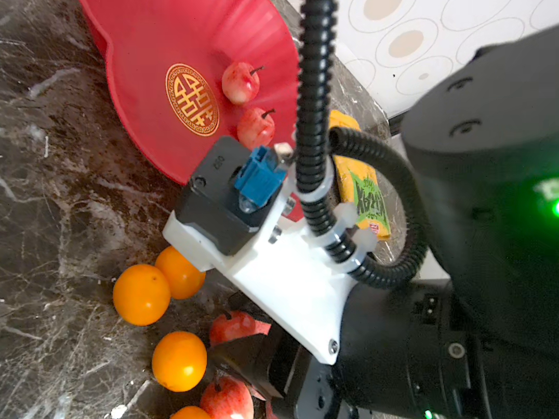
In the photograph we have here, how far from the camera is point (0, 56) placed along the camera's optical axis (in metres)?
0.179

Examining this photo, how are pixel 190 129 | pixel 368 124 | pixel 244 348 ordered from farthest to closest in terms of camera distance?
pixel 368 124 > pixel 190 129 > pixel 244 348

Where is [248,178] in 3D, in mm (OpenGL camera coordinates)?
(-12, 10, -125)

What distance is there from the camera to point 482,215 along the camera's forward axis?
0.090 meters

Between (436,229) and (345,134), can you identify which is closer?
(436,229)

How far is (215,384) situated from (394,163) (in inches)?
6.52

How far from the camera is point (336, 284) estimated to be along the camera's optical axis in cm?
16.0

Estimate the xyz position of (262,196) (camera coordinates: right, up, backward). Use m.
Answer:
(-0.007, 0.004, -0.127)

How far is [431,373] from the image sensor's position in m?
0.134

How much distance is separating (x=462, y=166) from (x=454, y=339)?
74 mm

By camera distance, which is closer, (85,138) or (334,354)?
(334,354)

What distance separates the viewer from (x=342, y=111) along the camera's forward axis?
611 mm

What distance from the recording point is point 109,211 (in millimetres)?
207

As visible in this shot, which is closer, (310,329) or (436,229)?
(436,229)

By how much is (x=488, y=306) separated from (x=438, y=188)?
0.127ft

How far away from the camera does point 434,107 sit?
106mm

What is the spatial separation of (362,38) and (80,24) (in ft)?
1.772

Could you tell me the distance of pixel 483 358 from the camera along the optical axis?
12.6cm

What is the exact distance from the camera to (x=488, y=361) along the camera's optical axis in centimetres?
12.5

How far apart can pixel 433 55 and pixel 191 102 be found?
0.598 m

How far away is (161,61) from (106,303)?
0.611ft

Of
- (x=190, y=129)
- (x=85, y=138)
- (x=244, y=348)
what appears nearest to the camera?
(x=244, y=348)

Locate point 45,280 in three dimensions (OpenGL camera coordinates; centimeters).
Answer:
(-12.2, -3.5, -16.5)
